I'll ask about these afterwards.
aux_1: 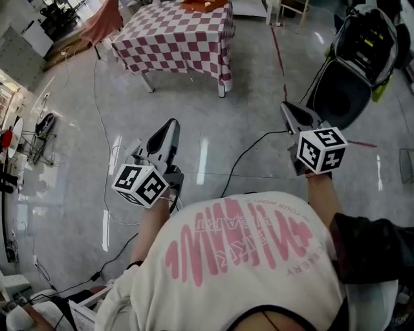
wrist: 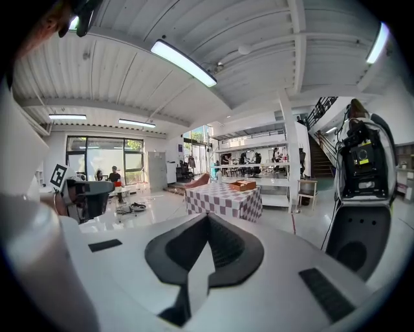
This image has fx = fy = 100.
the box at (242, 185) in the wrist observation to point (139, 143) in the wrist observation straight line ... 5.16 metres
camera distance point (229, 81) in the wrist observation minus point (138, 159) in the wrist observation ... -2.41 metres
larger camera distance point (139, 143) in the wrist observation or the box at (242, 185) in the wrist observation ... point (139, 143) in the wrist observation
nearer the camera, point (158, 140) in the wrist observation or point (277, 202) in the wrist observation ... point (277, 202) in the wrist observation
